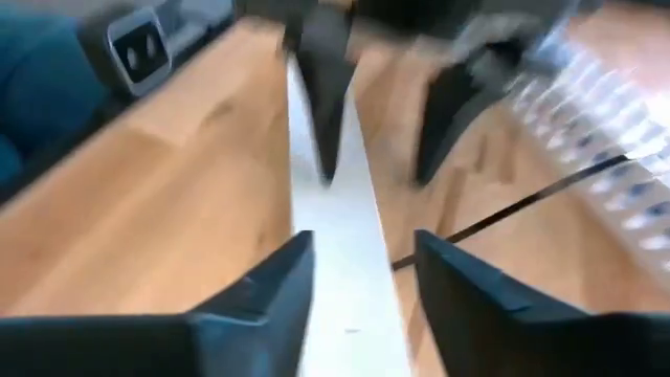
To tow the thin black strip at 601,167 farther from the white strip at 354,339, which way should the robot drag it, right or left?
Right.

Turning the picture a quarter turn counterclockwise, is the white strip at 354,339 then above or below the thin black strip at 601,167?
Below.

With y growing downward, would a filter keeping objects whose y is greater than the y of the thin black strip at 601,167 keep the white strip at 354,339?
Yes.

